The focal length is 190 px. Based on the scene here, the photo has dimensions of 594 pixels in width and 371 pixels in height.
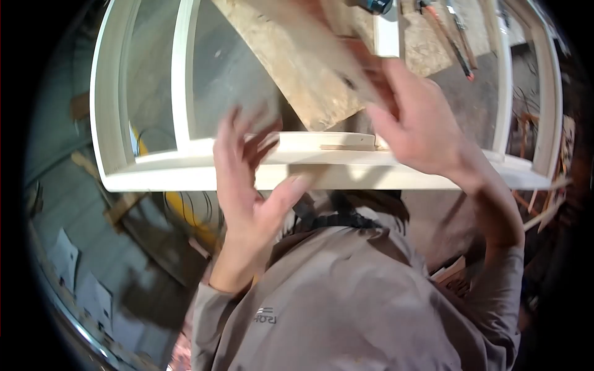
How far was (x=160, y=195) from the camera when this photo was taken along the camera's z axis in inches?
50.71

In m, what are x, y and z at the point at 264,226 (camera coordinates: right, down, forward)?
(-0.049, 0.034, 0.173)

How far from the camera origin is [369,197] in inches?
18.28

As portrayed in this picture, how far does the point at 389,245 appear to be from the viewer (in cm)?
33.0

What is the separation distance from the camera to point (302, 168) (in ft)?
0.981

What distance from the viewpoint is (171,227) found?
137.4cm

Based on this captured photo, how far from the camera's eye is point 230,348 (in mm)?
177

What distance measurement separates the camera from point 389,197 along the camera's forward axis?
51.5cm

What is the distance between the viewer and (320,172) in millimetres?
300

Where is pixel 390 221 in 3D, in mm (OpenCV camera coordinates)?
(170, 72, 414)

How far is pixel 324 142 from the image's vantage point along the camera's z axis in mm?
383

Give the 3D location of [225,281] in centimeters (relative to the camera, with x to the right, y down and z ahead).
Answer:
(-14.1, 14.1, 24.9)
